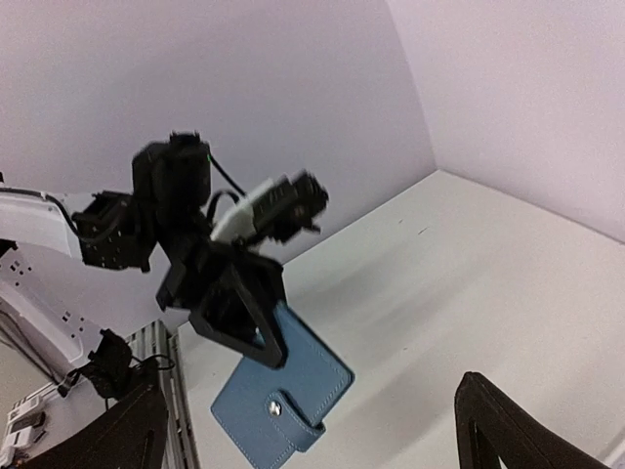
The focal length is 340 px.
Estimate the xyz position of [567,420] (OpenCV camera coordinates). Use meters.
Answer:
(0.276, 0.195, 0.240)

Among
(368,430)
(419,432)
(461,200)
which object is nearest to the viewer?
(419,432)

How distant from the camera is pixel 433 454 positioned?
11.32 inches

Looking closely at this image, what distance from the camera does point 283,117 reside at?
60.1 centimetres

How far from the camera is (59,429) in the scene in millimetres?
500

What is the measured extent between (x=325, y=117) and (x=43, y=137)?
535 mm

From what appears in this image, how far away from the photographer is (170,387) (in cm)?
50.9

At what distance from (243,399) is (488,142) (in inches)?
25.77

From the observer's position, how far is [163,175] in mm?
261

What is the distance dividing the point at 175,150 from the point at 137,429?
233 mm

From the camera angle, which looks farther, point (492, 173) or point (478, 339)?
point (492, 173)

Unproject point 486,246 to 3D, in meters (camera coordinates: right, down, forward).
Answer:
(0.297, 0.019, 0.496)

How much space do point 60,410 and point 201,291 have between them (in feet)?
2.225

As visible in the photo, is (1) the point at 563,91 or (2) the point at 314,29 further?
(2) the point at 314,29

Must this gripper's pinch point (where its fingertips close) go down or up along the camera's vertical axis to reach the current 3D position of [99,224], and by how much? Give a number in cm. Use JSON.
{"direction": "up", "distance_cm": 6.2}

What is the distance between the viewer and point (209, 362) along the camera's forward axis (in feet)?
1.778

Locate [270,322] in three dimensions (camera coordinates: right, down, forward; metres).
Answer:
(-0.023, 0.055, 0.207)

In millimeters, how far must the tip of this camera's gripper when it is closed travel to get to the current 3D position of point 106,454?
58

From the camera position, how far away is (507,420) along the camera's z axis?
0.206 ft

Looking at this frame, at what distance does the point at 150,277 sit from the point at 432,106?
725 millimetres

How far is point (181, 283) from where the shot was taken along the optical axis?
0.757 feet

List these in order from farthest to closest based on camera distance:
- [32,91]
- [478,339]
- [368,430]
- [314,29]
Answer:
[314,29]
[32,91]
[478,339]
[368,430]

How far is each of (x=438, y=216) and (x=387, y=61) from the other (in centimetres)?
34.1

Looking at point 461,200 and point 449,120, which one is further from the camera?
point 449,120

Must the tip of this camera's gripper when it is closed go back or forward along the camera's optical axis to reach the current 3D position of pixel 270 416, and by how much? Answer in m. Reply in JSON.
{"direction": "forward", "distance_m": 0.097}

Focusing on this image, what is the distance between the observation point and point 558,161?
46.4 centimetres

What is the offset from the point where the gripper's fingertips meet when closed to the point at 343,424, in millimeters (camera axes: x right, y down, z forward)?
(46, 179, 271)
